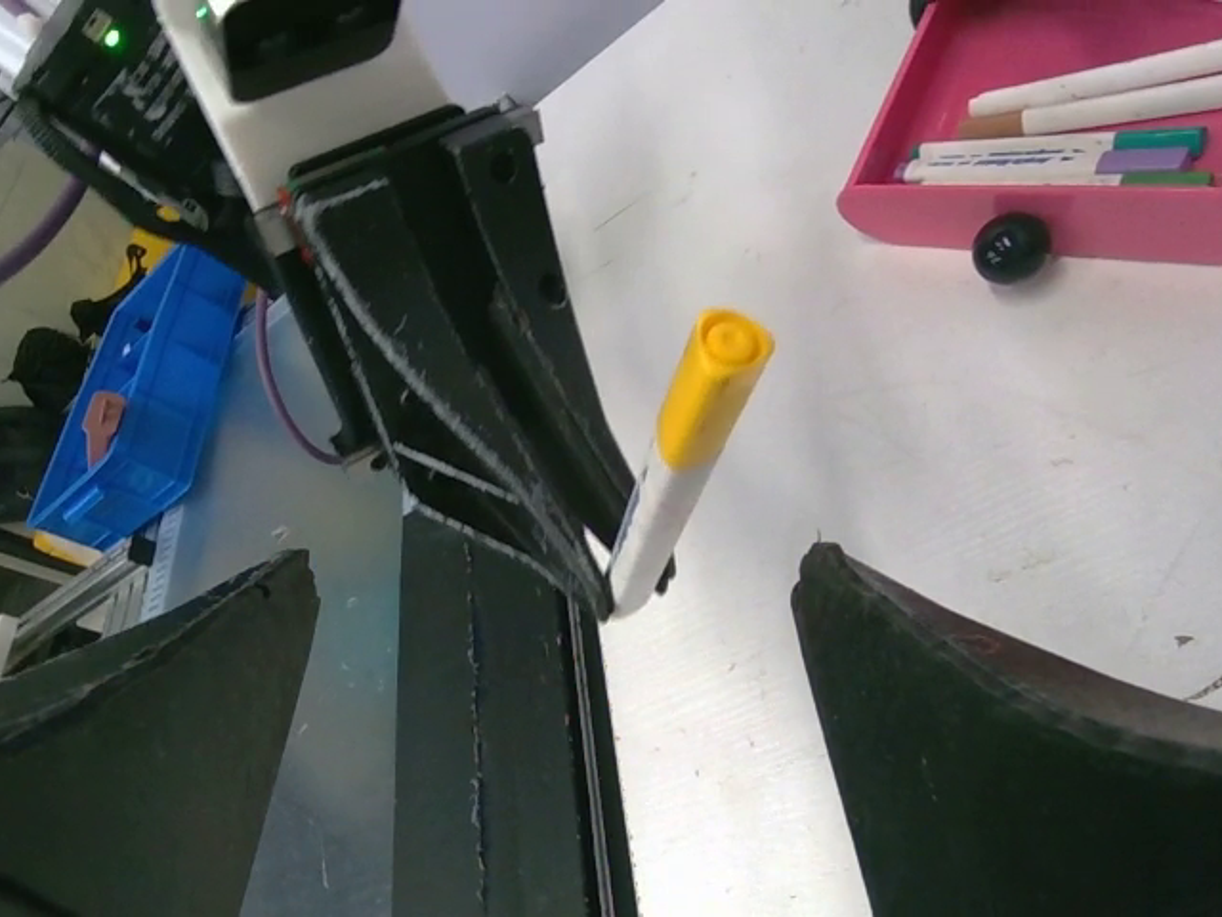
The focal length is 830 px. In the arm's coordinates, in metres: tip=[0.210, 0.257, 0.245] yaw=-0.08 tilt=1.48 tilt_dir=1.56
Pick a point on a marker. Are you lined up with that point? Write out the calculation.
Marker: pixel (684, 469)
Where the gripper would land if it went straight down: (948, 785)
Offset right in the picture ≈ 0.025 m (measured in the arm's xy plane; from this camera angle, the point appears left of the landing spot)
Offset up in the picture ≈ 0.013 m
Picture right, in the arm's axes = (cos(yaw), sin(yaw)) = (cos(-0.08), sin(-0.08)) = (0.997, -0.080)
Picture up, in the arm's axes = (-sin(yaw), cos(yaw)) = (0.080, 0.997)
Move = offset right × picture right + offset up × picture up = 0.025 × (0.997, -0.080) + 0.013 × (0.080, 0.997) = (0.026, 0.011) m
New position = tip + move = (0.210, 0.257) + (0.026, 0.011) = (0.236, 0.268) m
Length of the move = √(0.026² + 0.011²) = 0.028 m
Lined up (within 0.02 m)? 0.028 ≥ 0.02, so no
